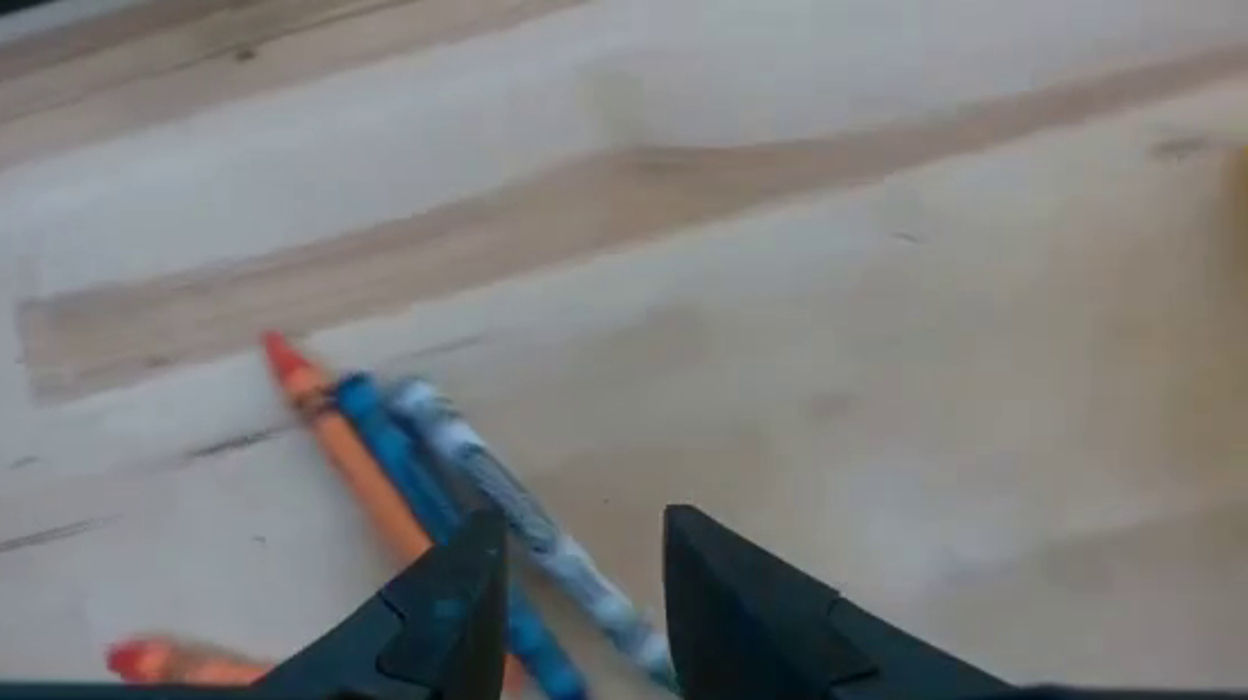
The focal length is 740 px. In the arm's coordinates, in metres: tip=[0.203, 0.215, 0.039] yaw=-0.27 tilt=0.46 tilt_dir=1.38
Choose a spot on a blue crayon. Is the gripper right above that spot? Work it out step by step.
Blue crayon: at (533, 646)
Where the gripper would land: (582, 529)
Offset right in the picture ≈ -0.011 m
Offset up in the picture ≈ -0.024 m
Picture right, in the arm's axes = (cos(yaw), sin(yaw)) = (cos(-0.27), sin(-0.27)) = (0.964, -0.267)
Picture up, in the arm's axes = (-sin(yaw), cos(yaw)) = (0.267, 0.964)
Move = offset right × picture right + offset up × picture up = -0.011 × (0.964, -0.267) + (-0.024) × (0.267, 0.964) = (-0.017, -0.020) m
New position = tip + move = (0.203, 0.215) + (-0.017, -0.020) = (0.186, 0.195) m
Distance to move = √((-0.017)² + (-0.020)²) = 0.026 m
Lined up (within 0.02 m)? 0.026 ≥ 0.02, so no
